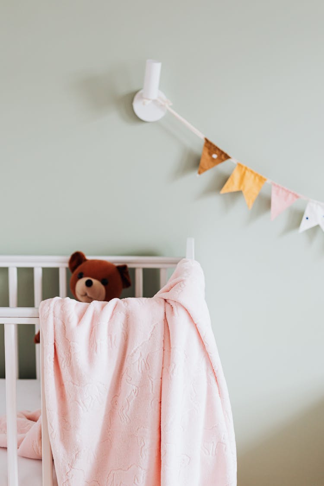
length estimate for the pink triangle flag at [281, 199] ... 11 cm.
